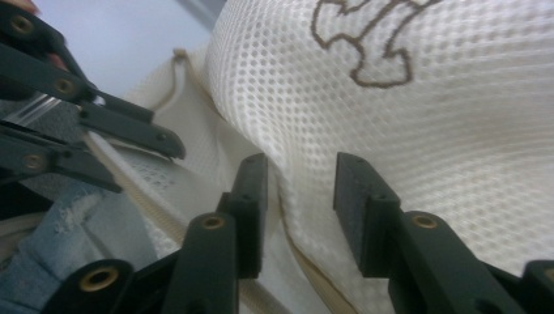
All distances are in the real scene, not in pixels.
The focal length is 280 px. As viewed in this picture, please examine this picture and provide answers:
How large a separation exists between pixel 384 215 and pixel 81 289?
6.8cm

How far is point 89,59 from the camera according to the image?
0.29m

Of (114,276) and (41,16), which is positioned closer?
(114,276)

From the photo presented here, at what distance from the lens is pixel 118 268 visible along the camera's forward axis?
5.8 centimetres

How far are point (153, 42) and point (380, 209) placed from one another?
0.943ft

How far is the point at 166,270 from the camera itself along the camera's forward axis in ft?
0.20

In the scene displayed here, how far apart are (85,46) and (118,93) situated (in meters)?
0.08

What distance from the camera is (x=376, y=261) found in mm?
77

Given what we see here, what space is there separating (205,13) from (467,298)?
0.31 metres

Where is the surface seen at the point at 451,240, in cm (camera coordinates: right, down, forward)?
(3.9, 1.8, 6.2)

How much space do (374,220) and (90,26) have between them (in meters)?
0.36

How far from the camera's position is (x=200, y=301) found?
0.157ft

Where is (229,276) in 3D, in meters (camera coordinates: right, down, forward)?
(-0.009, 0.022, 0.053)

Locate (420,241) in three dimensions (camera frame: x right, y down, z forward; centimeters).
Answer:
(3.1, 1.8, 6.1)

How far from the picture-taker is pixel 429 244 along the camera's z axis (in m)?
0.06

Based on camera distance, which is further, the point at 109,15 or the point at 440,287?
the point at 109,15

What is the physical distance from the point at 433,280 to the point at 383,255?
2.5cm

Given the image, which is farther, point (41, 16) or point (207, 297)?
point (41, 16)

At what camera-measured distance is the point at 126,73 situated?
0.893 ft

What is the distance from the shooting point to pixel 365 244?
0.08 meters

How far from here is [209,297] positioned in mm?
49
